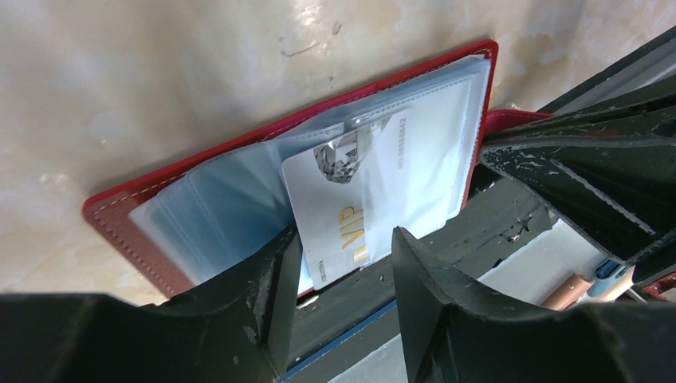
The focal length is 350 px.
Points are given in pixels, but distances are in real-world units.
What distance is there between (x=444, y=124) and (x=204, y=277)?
116 millimetres

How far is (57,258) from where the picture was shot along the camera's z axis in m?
0.109

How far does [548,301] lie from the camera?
1.576 ft

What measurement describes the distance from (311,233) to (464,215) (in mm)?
119

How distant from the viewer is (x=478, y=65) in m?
0.135

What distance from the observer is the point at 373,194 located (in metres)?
0.149

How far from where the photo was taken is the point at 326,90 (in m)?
0.119

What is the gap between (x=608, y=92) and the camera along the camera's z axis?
0.769 feet

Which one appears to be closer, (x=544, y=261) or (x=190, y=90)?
(x=190, y=90)

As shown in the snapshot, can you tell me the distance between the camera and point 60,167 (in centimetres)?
9.4

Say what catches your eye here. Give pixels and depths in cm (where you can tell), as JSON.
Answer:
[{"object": "white card", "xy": [351, 199], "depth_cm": 14.4}, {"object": "holder", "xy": [119, 219], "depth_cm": 10.9}, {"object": "clear sleeve", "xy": [430, 152]}]

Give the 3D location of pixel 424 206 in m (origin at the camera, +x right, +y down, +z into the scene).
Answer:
(0.040, 0.007, 0.172)

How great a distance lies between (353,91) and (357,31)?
21mm

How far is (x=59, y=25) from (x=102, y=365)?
3.14 inches

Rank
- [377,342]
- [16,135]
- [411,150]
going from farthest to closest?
[377,342] > [411,150] > [16,135]

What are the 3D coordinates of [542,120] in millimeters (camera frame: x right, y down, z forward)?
(91, -33, 156)

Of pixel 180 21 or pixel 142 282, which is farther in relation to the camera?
pixel 142 282

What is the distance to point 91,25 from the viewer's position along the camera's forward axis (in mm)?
79
